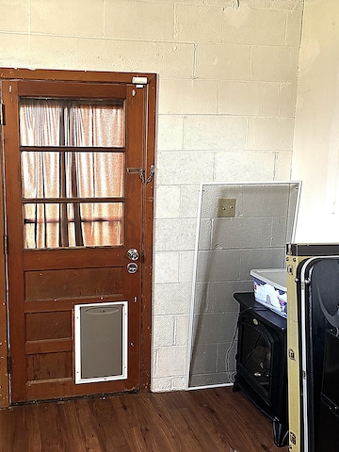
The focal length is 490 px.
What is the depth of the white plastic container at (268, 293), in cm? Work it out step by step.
Edge pixels: (283, 268), (283, 317)
Physical size ~ 28.3 cm
Apparent size = 317 - 268 = 49 px
Depth = focal length * physical size / apparent size = 490 * 28.3 / 49 = 283.0 cm
